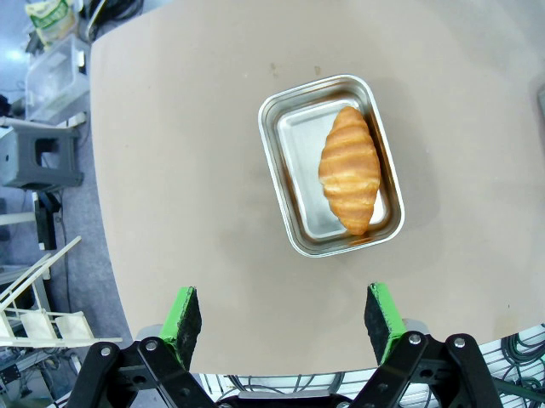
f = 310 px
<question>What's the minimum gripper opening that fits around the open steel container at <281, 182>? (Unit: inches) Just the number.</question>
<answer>5.1</answer>
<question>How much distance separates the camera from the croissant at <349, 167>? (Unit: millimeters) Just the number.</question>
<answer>323</answer>
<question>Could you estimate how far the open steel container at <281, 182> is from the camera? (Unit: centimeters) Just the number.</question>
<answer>34.5</answer>
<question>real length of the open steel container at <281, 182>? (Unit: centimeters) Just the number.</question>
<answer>19.1</answer>
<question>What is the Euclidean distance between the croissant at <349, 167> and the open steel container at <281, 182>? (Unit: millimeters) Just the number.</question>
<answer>77</answer>
